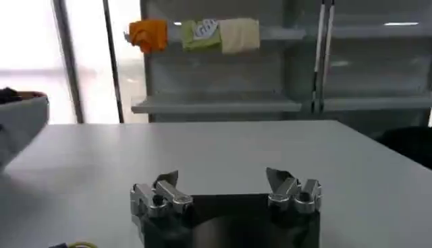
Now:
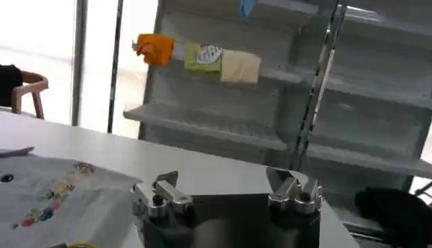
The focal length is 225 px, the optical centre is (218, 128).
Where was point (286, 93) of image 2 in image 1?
[288, 56]
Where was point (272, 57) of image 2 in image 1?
[267, 20]
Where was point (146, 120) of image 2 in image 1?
[154, 111]
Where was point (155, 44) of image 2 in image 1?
[149, 29]
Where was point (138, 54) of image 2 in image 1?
[133, 45]
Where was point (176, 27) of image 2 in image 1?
[163, 10]
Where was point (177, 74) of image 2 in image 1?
[175, 59]
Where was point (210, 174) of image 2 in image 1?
[247, 137]
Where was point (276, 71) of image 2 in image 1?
[277, 31]
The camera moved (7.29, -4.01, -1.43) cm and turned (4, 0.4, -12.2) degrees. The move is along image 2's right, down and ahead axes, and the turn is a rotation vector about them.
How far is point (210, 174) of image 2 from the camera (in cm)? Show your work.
In image 1: (247, 137)
Lens distortion: small
Corrected for the turn = (247, 137) rotated by (-4, -0.4, 12.2) degrees = (241, 158)
Disparity in x = 241 - 210 = 31 px
Pixels from centre = 241 - 218 = 23 px
Depth = (focal length · move right - pixels from centre · move ahead) / disparity = (225 · 7.29 - 23 · (-1.43)) / 31 = (1640.25 - (-32.89)) / 31 = 1673.14 / 31 = 54.0 cm
